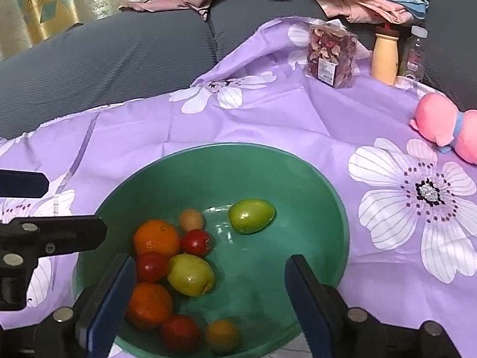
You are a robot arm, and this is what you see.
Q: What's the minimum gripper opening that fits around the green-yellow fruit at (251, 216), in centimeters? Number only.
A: 4.5
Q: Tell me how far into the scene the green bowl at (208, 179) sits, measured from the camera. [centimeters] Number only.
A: 28.2
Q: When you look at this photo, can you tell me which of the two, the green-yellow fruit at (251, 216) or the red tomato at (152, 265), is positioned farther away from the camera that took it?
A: green-yellow fruit
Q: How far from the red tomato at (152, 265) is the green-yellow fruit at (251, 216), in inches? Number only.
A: 4.0
